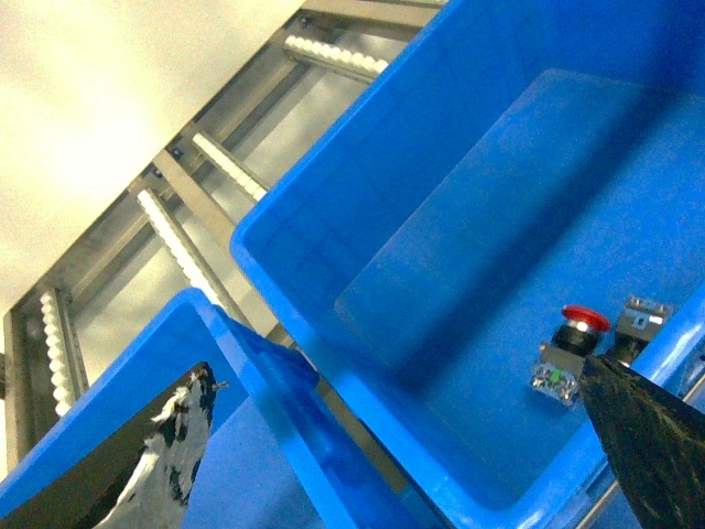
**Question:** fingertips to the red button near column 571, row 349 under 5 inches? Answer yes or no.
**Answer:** no

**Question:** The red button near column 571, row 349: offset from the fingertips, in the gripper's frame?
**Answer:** 6.1 inches right; 6.1 inches down; 7.5 inches forward

